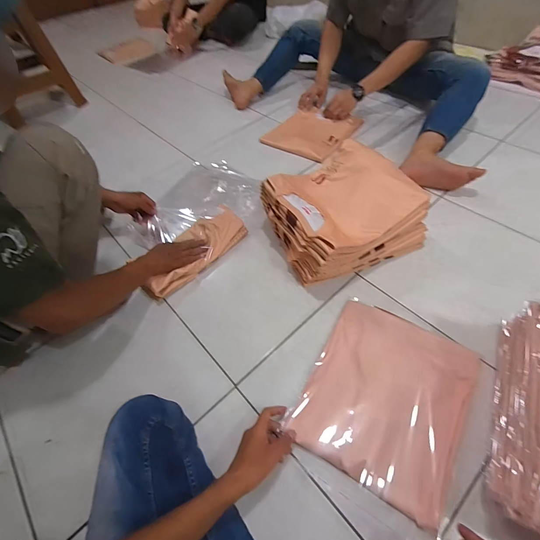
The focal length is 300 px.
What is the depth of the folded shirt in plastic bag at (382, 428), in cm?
57.9
